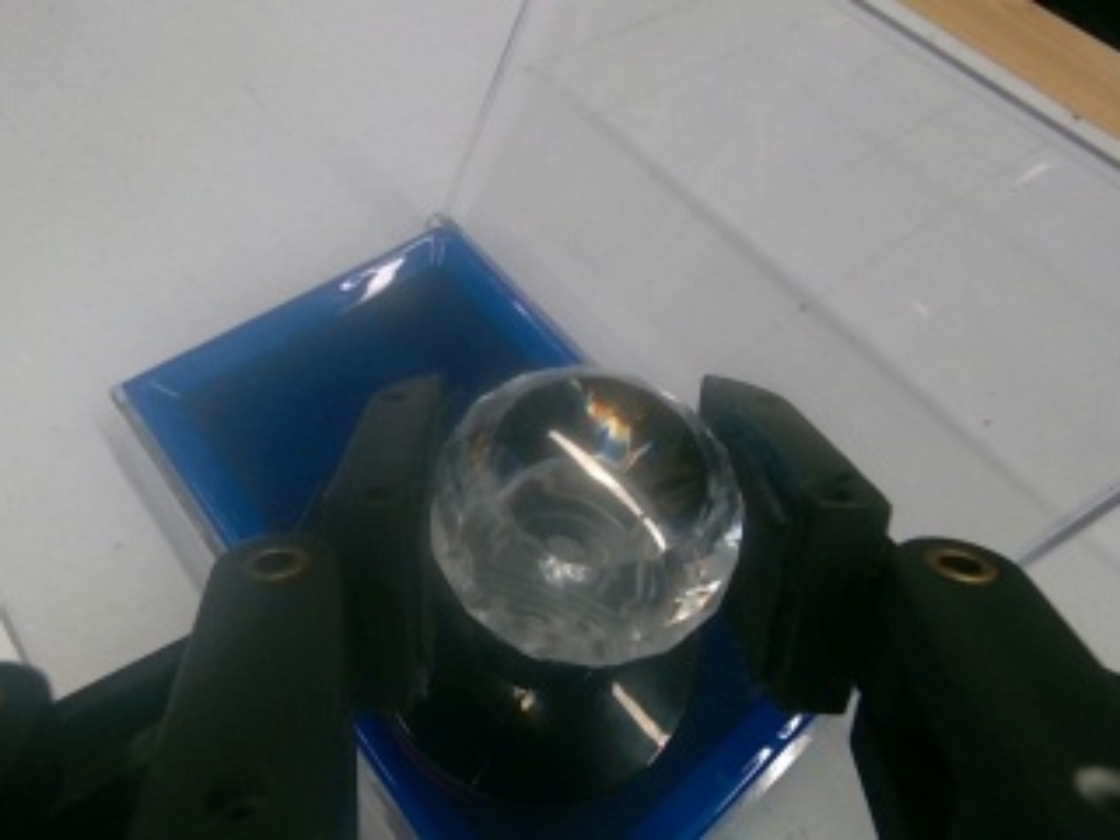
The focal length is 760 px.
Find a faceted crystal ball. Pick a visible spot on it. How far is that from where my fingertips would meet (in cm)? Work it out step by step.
Where the fingertips would meet: at (569, 464), depth ≈ 11.2 cm
Faceted crystal ball: at (621, 456), depth ≈ 8.5 cm
Forward = object depth - fingertip depth = 8.5 - 11.2 = -2.7 cm
Right of the fingertips ≈ 0.4 cm
Down from the fingertips ≈ -0.2 cm
Straight-line distance = sqrt(forward^2 + right^2 + down^2) = sqrt((-2.7)^2 + 0.4^2 + (-0.2)^2) = 2.7 cm
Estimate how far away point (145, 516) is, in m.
0.16
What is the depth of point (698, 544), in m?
0.08
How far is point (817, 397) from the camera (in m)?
0.19
